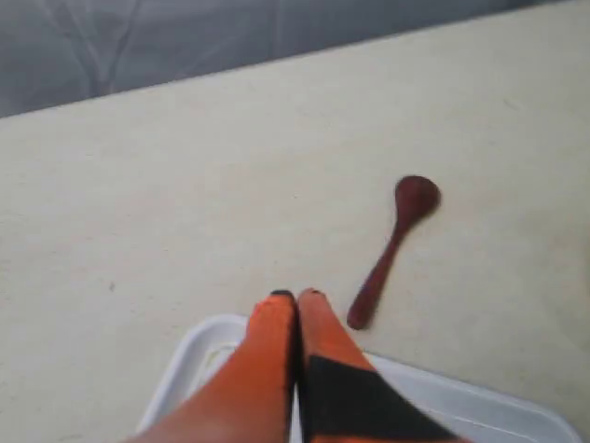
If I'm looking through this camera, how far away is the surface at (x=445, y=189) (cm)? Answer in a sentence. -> The surface at (x=445, y=189) is at a depth of 42.6 centimeters.
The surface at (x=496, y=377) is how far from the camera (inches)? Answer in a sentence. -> The surface at (x=496, y=377) lies at roughly 12.5 inches from the camera.
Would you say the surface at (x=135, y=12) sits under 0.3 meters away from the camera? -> nope
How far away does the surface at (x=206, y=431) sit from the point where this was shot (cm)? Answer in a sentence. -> From the lens, the surface at (x=206, y=431) is about 6.2 centimeters away.
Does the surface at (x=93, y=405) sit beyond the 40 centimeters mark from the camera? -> nope
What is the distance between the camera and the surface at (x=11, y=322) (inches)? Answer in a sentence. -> The range from the camera to the surface at (x=11, y=322) is 12.2 inches.
